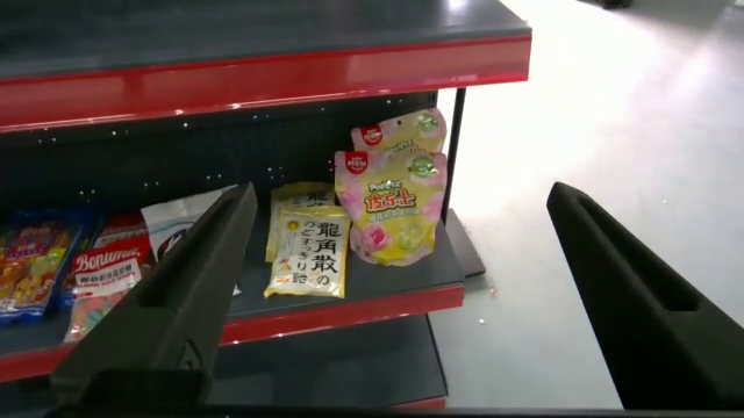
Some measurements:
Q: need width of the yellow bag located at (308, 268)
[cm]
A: ~11.8 cm
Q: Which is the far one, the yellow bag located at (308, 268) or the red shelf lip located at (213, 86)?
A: the yellow bag
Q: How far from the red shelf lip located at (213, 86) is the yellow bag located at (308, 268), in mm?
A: ~384 mm
